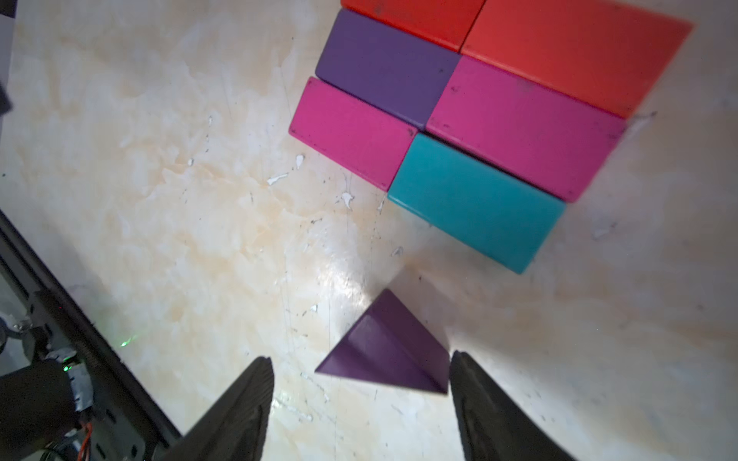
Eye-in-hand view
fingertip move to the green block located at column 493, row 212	right by 0.05m, up by 0.05m, forward by 0.03m
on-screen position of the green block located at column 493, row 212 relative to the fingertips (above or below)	above
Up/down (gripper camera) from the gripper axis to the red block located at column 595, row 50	up
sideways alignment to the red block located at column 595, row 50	right by 0.08m
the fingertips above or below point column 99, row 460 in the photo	above
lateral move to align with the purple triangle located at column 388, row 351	right by 0.01m
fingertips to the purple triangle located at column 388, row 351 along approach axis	0.01m
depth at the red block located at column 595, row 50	0.09m
